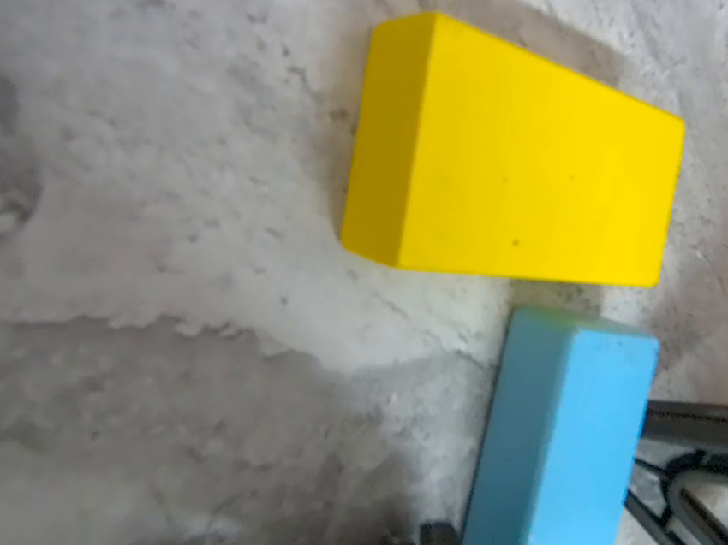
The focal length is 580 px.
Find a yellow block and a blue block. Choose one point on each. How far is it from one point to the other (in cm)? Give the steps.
Yellow block: at (515, 171), depth ≈ 8.0 cm
Blue block: at (578, 367), depth ≈ 9.3 cm
Gap across the image ≈ 3.1 cm
Depth gap = 9.3 - 8.0 = 1.3 cm
Distance = √(gap across the image² + depth gap²) = √(3.1² + 1.3²) = 3.4 cm
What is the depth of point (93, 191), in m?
0.063
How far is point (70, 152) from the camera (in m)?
0.061
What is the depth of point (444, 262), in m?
0.075
